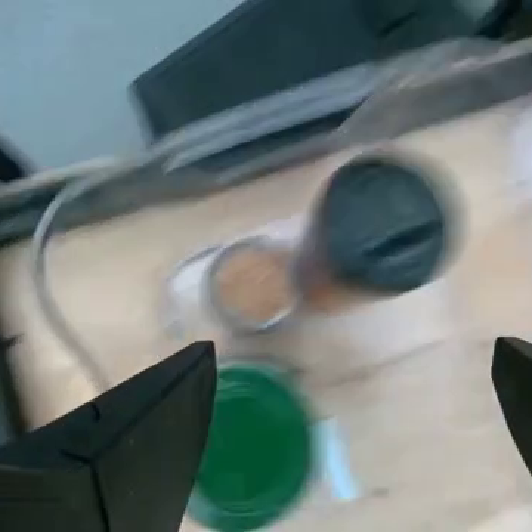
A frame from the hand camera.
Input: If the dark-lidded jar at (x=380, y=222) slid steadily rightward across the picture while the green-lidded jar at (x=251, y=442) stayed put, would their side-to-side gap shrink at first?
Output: no
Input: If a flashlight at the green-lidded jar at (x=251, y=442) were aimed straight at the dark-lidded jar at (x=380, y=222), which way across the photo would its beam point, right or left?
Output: right
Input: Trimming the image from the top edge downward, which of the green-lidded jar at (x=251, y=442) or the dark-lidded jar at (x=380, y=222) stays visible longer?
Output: the green-lidded jar
